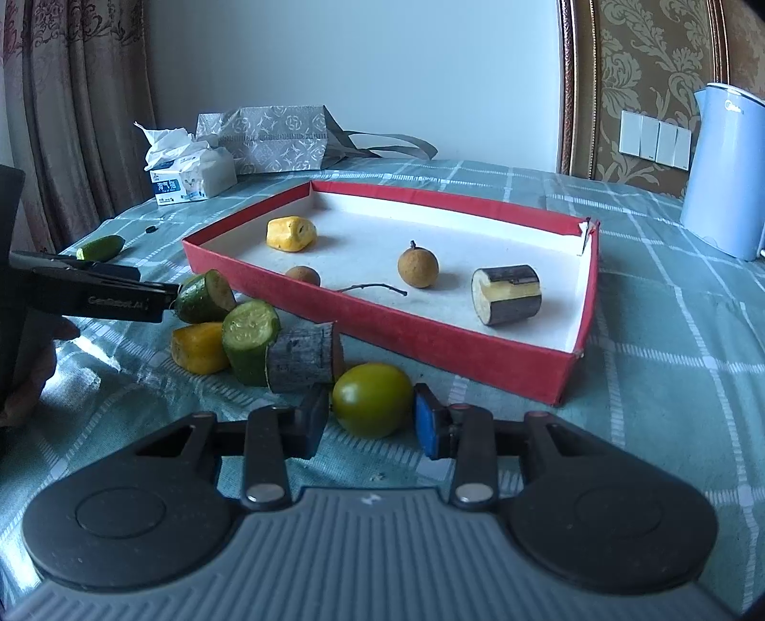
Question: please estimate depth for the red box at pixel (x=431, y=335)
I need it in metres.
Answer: 0.171 metres

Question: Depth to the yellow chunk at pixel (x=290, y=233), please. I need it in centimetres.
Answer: 29.9 centimetres

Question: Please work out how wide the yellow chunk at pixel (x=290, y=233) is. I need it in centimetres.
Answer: 3.2 centimetres

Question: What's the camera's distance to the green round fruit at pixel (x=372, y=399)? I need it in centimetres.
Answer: 13.9 centimetres

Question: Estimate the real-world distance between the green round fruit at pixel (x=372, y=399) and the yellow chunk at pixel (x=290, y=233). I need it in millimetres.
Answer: 200 millimetres

